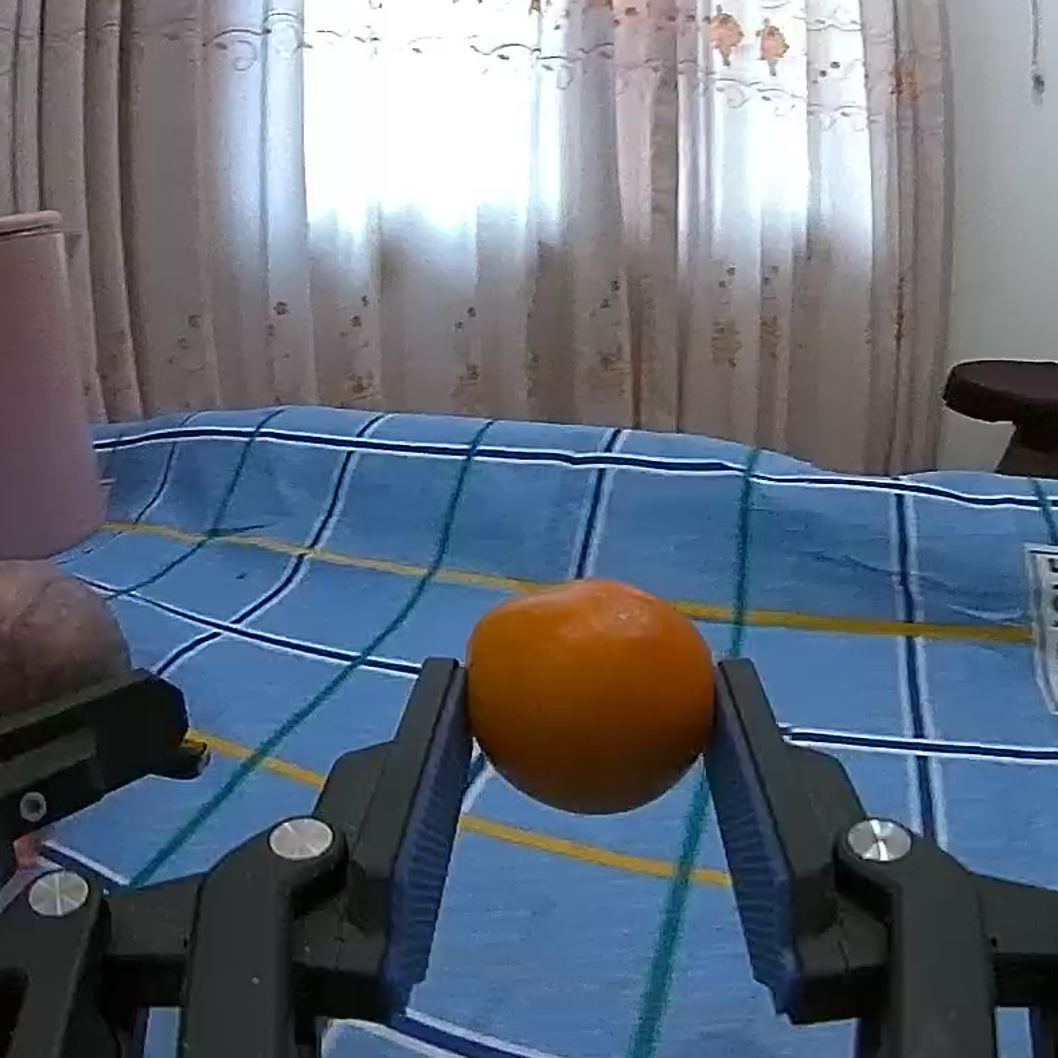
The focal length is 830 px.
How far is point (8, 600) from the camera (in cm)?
11.8
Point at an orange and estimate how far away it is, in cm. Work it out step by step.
Pixel: (589, 680)
Endpoints: (467, 696), (713, 696)
Apparent span = 713 - 467 = 246 px
Physical span ≈ 3.4 cm
Depth = focal length * physical span / apparent span = 830 * 3.4 / 246 = 11.5 cm
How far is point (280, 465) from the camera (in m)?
0.484
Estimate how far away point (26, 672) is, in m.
0.114
